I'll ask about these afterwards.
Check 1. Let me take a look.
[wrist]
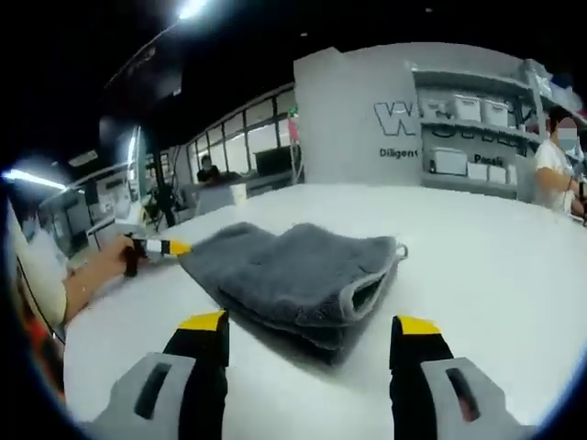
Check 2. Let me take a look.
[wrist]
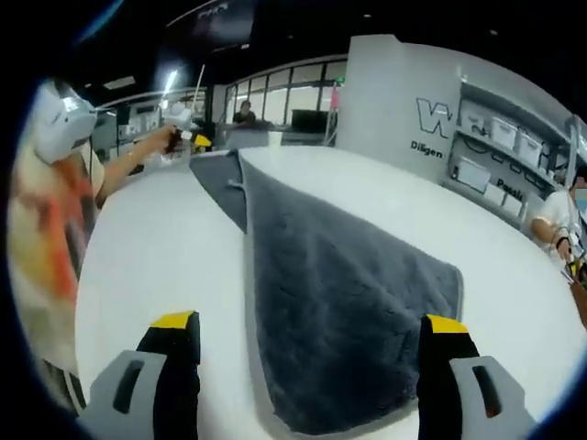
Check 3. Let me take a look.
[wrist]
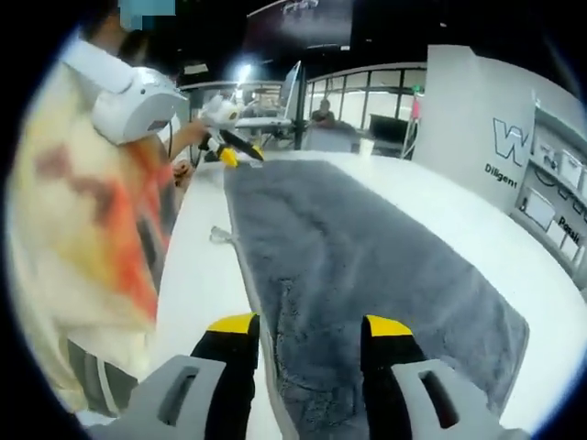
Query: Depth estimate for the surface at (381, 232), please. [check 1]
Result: 0.36 meters
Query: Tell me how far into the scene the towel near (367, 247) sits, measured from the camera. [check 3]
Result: 0.25 meters
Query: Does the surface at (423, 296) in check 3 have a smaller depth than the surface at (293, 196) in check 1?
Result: yes
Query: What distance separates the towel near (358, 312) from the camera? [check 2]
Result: 0.15 meters
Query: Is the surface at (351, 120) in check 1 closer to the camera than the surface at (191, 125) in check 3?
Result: no
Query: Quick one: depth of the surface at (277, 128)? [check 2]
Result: 2.60 meters
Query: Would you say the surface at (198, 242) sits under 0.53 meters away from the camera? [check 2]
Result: yes
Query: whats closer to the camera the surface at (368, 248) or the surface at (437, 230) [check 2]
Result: the surface at (368, 248)
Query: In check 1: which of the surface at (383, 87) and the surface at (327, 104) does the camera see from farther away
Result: the surface at (327, 104)
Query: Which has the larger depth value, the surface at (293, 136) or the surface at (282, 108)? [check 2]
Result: the surface at (282, 108)
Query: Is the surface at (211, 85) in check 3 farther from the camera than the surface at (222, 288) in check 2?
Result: yes
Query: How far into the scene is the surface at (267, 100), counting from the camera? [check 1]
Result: 3.54 meters
